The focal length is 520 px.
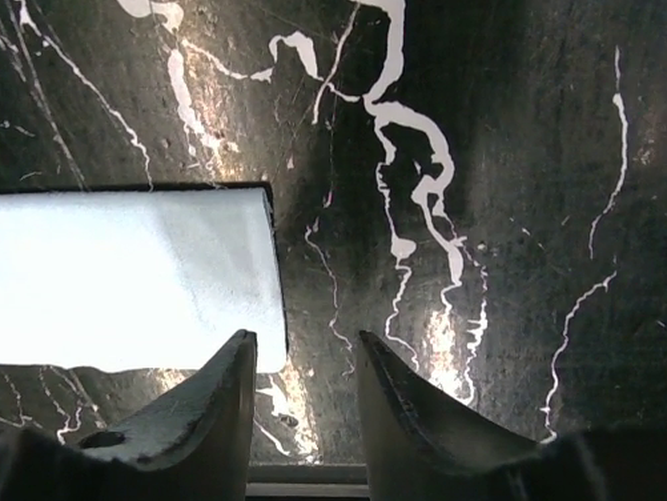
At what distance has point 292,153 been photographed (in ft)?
0.449

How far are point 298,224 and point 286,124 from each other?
0.029m

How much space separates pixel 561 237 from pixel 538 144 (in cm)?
2.8

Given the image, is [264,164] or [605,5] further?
[264,164]

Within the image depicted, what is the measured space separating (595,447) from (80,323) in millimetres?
179

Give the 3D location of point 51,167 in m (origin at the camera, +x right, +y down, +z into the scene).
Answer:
(-0.080, -0.024, 0.146)

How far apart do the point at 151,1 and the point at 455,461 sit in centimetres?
11.5

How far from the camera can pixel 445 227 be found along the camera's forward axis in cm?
14.5

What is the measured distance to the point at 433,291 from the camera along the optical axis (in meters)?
0.156

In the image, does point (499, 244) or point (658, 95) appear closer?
point (658, 95)

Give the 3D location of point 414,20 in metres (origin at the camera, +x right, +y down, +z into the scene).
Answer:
(0.018, -0.050, 0.118)

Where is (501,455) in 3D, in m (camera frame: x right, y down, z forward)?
(0.023, 0.028, 0.070)

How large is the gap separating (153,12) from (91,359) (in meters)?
0.124

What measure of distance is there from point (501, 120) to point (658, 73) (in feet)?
0.111

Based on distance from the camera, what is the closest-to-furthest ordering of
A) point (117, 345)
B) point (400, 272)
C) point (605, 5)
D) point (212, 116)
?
1. point (605, 5)
2. point (212, 116)
3. point (400, 272)
4. point (117, 345)

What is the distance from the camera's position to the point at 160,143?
139 millimetres

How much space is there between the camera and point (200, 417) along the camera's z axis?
8.1cm

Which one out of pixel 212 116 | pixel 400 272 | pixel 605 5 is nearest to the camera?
pixel 605 5

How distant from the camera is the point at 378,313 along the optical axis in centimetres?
16.3

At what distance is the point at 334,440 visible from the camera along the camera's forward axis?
0.199 m

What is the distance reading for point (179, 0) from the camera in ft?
0.392

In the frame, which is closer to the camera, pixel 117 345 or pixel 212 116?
pixel 212 116

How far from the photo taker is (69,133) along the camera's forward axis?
0.458 ft
